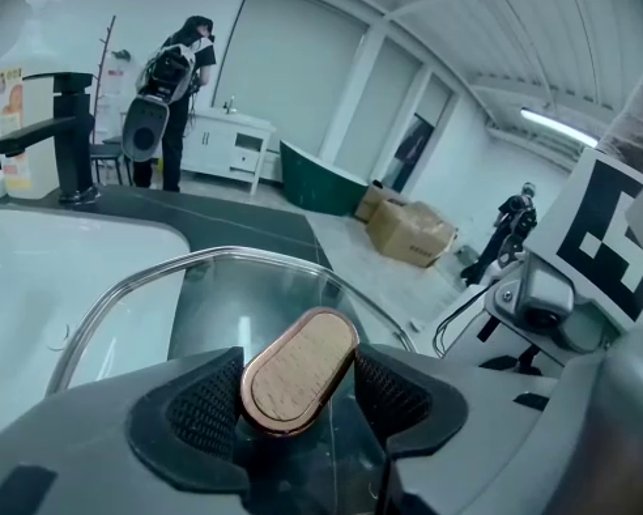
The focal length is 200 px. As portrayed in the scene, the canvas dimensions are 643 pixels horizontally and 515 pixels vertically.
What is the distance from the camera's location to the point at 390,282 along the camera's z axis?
198.1 centimetres

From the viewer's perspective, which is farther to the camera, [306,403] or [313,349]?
[313,349]

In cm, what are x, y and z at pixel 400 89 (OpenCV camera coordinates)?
(132.3, -261.9, 248.4)

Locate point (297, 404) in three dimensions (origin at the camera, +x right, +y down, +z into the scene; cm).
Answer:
(-0.8, 5.8, 6.8)

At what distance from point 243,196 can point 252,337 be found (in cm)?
230.6

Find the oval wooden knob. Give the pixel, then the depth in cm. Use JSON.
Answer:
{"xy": [299, 369], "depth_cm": 8.0}

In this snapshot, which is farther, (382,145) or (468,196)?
(468,196)

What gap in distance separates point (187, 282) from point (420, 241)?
7.902ft

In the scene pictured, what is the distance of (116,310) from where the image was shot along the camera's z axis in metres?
0.112

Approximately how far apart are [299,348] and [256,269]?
0.145 m

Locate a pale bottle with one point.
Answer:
(30, 102)

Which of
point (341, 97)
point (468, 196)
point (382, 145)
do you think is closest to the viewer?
point (341, 97)

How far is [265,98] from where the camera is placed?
2.066 meters

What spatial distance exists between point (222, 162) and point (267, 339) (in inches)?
92.92

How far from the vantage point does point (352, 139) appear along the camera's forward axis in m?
2.806

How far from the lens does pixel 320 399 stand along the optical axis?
0.073 metres

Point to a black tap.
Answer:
(69, 141)

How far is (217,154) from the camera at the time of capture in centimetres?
185.4

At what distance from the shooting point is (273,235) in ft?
0.943

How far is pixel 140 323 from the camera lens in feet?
0.384
